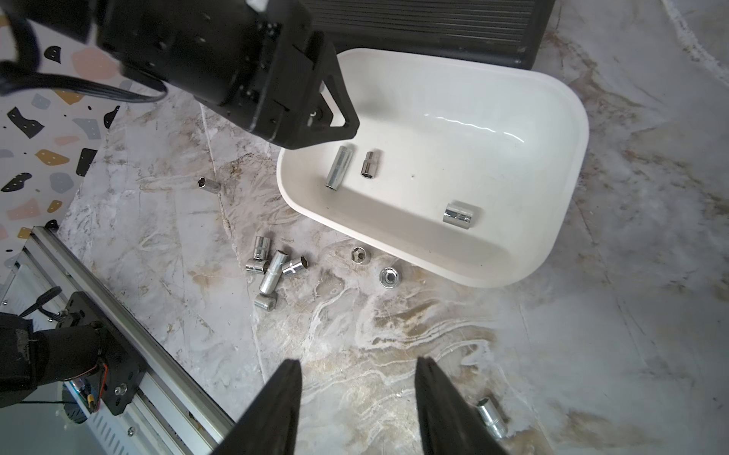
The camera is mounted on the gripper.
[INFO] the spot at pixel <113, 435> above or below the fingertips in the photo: below
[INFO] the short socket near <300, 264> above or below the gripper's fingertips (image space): above
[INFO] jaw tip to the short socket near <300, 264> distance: 20.2 centimeters
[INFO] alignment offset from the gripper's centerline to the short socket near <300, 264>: 6.8 centimeters to the left; 7.6 centimeters down
